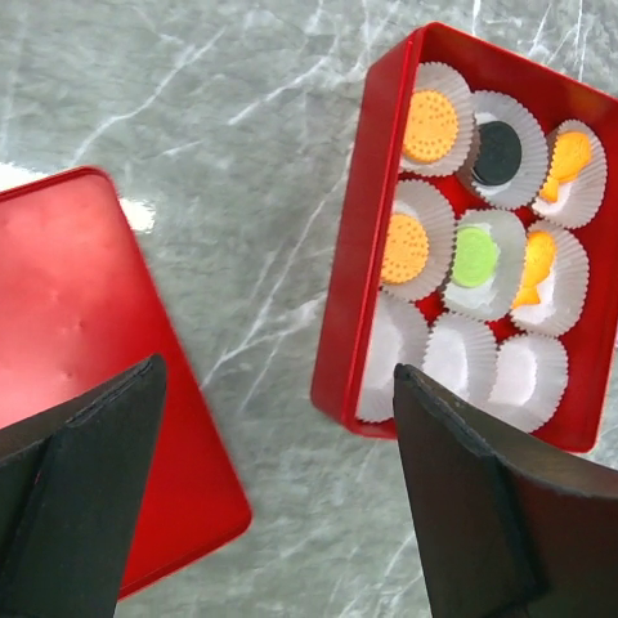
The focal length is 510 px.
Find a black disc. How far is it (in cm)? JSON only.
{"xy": [496, 168], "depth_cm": 36.6}
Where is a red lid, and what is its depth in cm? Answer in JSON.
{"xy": [23, 301], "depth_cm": 28.4}
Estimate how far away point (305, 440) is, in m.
0.350
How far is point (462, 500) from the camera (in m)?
0.088
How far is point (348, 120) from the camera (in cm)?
34.2
